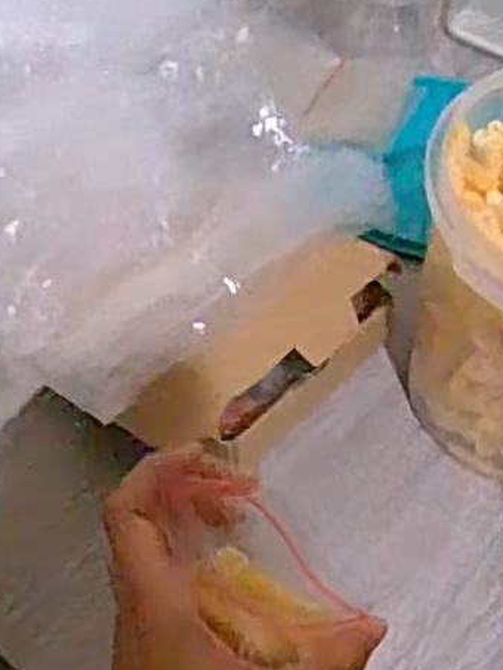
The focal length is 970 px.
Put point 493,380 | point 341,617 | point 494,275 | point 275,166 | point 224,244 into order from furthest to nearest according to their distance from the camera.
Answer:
point 275,166
point 224,244
point 493,380
point 494,275
point 341,617

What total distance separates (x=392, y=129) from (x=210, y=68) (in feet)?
0.62

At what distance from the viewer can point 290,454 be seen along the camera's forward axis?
0.63 m

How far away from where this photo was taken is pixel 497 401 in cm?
56.9

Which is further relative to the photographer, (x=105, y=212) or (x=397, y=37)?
(x=397, y=37)

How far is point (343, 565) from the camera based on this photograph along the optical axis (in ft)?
1.93

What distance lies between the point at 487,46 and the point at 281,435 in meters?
0.48

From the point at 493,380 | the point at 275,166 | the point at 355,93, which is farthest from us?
the point at 355,93

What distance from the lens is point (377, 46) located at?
2.813 feet

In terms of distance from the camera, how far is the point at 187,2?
913 millimetres

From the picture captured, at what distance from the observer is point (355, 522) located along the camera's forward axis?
60.2cm

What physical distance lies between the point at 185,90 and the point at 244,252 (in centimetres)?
12.8

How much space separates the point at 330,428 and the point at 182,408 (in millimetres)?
119

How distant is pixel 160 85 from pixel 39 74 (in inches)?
3.37

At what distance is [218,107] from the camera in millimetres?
674

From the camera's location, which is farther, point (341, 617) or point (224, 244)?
point (224, 244)

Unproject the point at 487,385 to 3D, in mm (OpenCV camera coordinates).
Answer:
(137, 29, 564)

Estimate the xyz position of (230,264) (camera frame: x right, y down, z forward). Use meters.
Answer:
(-0.013, -0.043, 0.606)

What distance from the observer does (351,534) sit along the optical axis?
23.55 inches

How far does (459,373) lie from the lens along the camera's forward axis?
0.58 m

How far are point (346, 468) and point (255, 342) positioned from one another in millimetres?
111

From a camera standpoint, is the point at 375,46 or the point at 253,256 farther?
the point at 375,46

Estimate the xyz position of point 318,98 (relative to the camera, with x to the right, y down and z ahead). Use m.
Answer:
(0.056, -0.195, 0.825)
